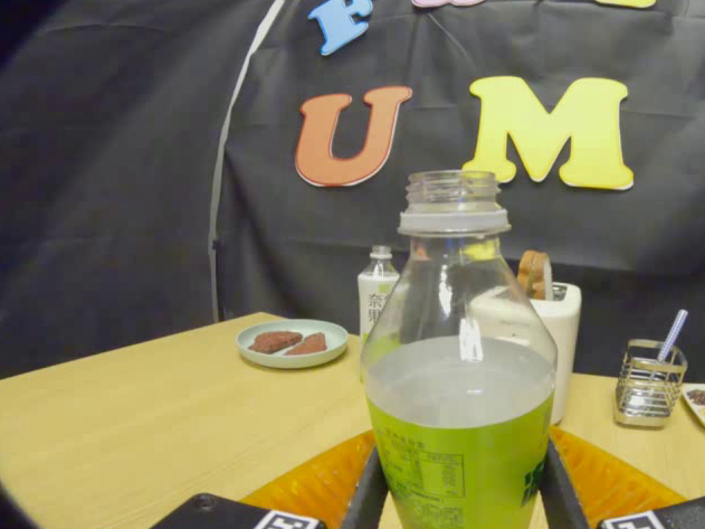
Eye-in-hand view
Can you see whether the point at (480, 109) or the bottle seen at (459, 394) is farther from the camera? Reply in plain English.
Depth comparison of the point at (480, 109) and the bottle seen at (459, 394): the farther is the point at (480, 109).
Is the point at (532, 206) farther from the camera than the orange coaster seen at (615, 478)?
Yes
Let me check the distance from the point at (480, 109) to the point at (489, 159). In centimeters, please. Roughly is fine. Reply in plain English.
In the real scene, the point at (480, 109) and the point at (489, 159) are separated by 14 centimeters, point to point.
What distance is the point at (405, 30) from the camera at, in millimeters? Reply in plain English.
Seen from the camera, the point at (405, 30) lies at a depth of 760 millimeters.
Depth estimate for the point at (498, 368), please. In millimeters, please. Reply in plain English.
Seen from the camera, the point at (498, 368) lies at a depth of 86 millimeters.
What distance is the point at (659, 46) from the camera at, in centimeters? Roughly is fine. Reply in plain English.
The point at (659, 46) sits 41 centimeters from the camera.
